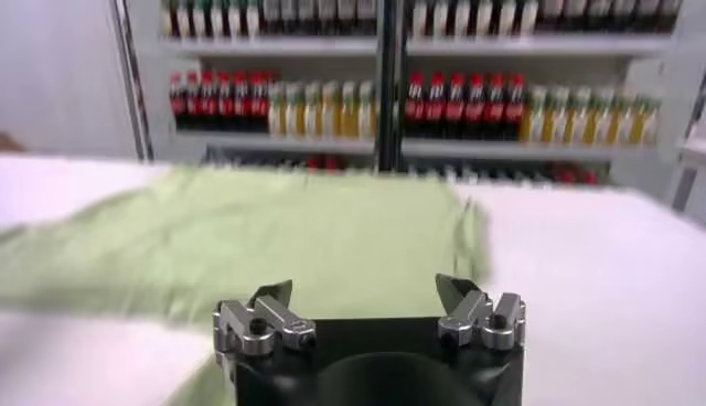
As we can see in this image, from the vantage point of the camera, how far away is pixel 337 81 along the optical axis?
136.2cm

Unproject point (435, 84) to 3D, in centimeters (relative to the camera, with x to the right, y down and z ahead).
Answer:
(26.6, -41.8, 124.4)

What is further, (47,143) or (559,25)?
(47,143)

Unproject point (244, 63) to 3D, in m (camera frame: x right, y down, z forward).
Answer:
(-0.430, -0.548, 1.389)

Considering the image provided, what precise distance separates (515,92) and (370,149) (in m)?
0.523

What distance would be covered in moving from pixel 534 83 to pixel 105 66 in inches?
90.98

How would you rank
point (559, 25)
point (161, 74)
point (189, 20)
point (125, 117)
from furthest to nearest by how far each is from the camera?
1. point (125, 117)
2. point (161, 74)
3. point (189, 20)
4. point (559, 25)

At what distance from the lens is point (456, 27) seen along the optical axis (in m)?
1.209

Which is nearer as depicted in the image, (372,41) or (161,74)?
(372,41)

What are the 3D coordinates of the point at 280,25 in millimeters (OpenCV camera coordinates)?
(-274, -650, 1306)

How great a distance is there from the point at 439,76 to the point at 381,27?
25.7 cm

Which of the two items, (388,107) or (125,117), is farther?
(125,117)

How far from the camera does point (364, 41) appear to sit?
1.230 meters

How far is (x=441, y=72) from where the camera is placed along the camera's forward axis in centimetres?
130.0

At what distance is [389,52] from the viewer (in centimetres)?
121.7

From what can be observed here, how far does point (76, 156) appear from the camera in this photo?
8.082ft

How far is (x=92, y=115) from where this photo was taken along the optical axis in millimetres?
2303

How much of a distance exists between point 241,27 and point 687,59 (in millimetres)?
1477

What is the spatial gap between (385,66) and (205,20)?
2.274ft

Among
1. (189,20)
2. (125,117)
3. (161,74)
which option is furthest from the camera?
(125,117)

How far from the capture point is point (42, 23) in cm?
207.3

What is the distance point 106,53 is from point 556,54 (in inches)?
91.65

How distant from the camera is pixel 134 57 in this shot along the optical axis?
1378 millimetres
